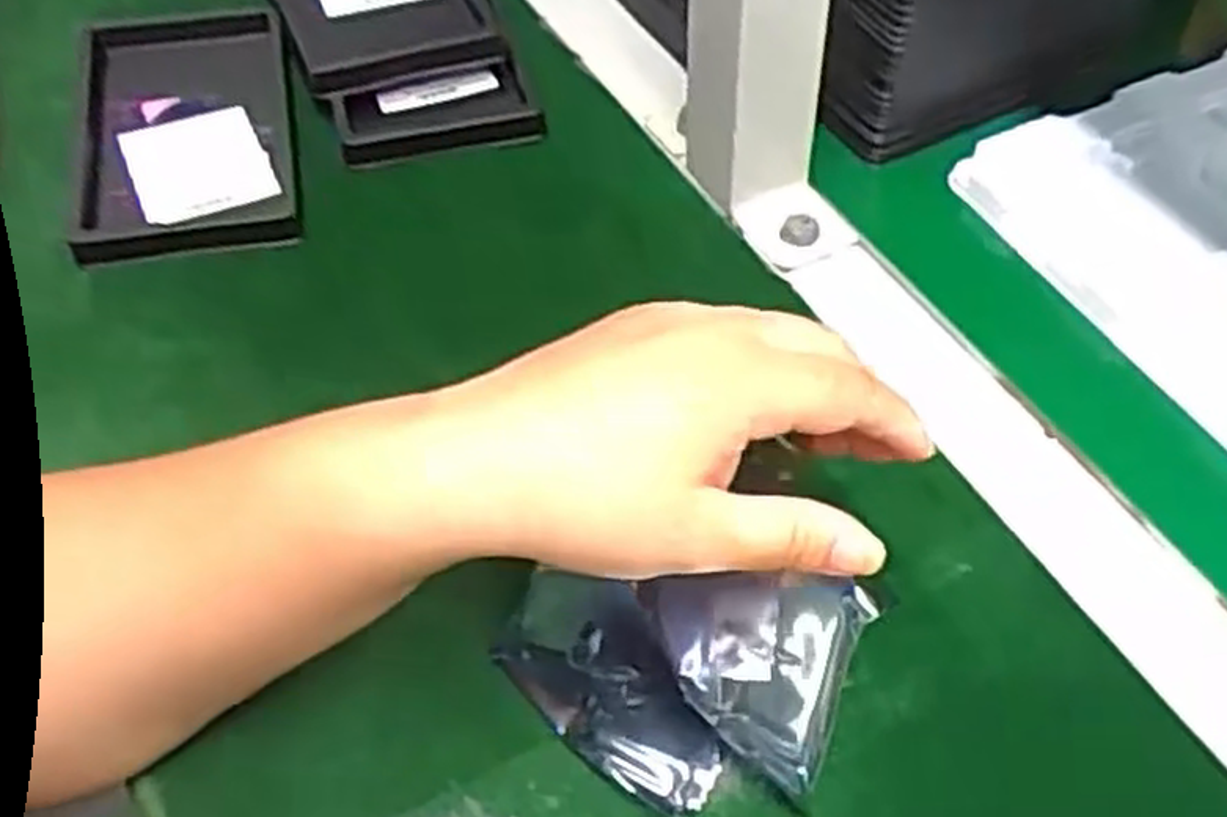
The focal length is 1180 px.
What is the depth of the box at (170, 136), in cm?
52.6
